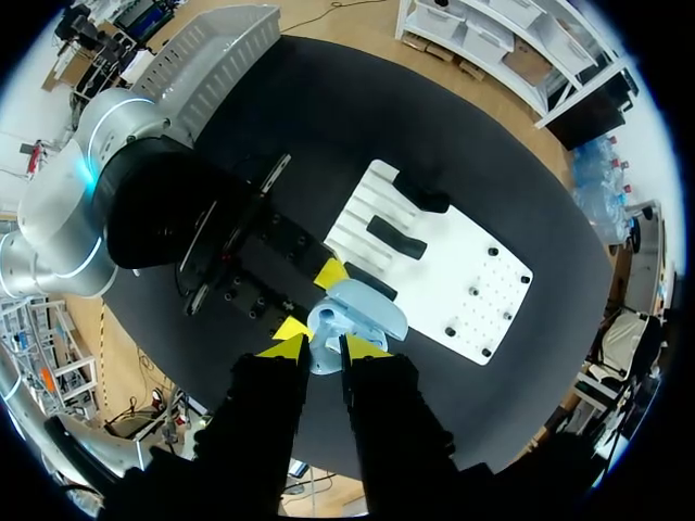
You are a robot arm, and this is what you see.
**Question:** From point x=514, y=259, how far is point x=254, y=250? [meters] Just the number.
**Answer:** 0.359

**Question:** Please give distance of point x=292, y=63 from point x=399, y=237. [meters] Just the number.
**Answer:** 0.329

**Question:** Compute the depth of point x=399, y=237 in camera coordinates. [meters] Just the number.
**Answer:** 0.249

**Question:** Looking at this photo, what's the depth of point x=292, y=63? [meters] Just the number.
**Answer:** 0.278

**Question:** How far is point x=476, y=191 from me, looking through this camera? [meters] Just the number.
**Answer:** 0.263

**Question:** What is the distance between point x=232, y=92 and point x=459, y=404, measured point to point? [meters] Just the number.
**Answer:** 0.625

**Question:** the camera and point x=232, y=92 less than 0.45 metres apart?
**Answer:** yes

